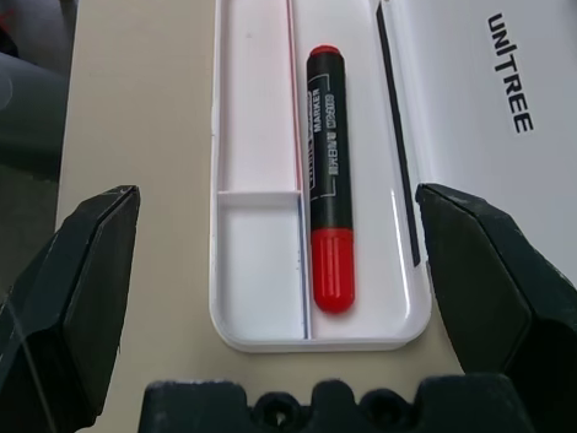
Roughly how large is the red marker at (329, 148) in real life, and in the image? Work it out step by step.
Physical size ≈ 12.3 cm
Edge pixels: (326, 45), (334, 313)
Size in pixels = √((334 - 326)² + (313 - 45)²) = 268 px
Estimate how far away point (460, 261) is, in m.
0.098
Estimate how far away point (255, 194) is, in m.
0.212
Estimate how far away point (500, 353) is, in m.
0.082
